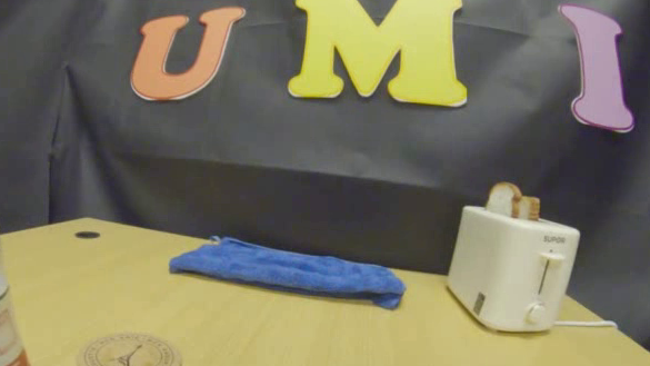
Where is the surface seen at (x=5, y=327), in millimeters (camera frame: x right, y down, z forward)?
(-141, 67, 95)

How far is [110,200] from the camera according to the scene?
0.802 meters

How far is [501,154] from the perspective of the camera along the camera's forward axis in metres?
0.577

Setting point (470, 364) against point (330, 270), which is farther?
point (330, 270)

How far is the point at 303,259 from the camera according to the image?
558 millimetres

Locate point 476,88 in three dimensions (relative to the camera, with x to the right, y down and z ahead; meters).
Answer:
(0.283, -0.206, 0.597)

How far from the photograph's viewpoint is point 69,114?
2.772 ft

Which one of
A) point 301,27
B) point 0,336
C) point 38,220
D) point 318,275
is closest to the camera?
point 0,336

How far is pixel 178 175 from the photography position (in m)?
0.745

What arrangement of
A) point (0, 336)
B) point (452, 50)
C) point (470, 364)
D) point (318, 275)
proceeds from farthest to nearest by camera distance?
1. point (452, 50)
2. point (318, 275)
3. point (470, 364)
4. point (0, 336)

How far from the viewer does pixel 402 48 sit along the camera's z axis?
2.116ft

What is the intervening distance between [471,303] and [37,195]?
45.36 inches

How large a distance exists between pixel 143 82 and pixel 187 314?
0.727 meters

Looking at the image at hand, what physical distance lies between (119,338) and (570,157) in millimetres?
741

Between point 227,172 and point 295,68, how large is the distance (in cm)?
28.6

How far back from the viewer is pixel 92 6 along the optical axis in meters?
0.897

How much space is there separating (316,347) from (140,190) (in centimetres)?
65.6

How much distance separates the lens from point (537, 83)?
1.808 feet

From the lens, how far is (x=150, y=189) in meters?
0.766

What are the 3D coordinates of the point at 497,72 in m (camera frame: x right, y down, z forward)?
(0.328, -0.244, 0.583)

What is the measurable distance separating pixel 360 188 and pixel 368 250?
131mm

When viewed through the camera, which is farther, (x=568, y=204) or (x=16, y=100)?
(x=16, y=100)

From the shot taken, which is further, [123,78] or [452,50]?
[123,78]
